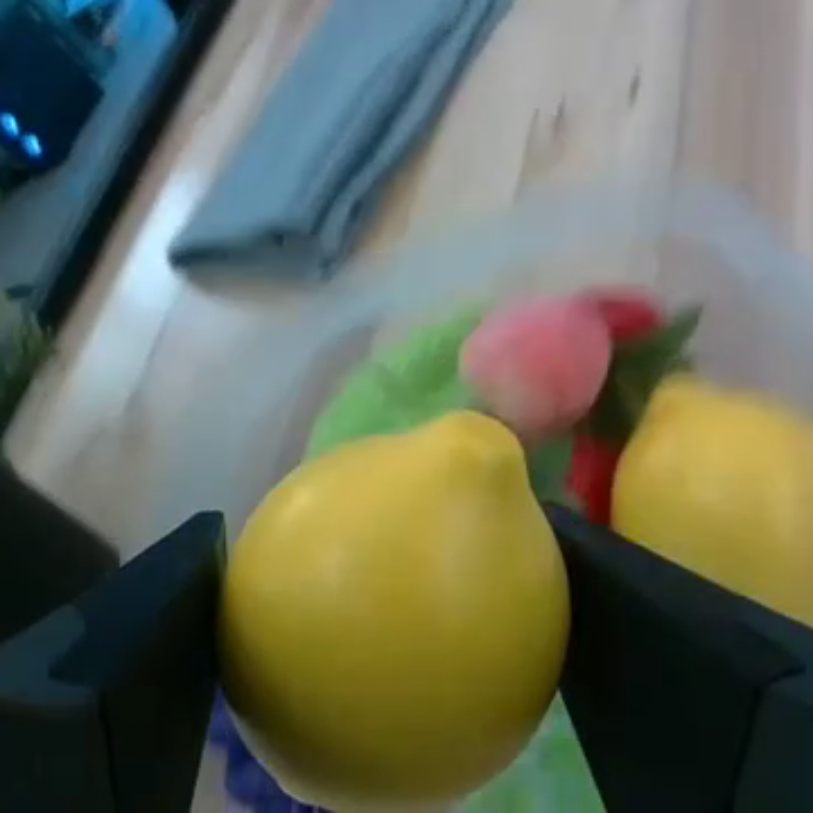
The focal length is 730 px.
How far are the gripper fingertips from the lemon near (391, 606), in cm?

3.2

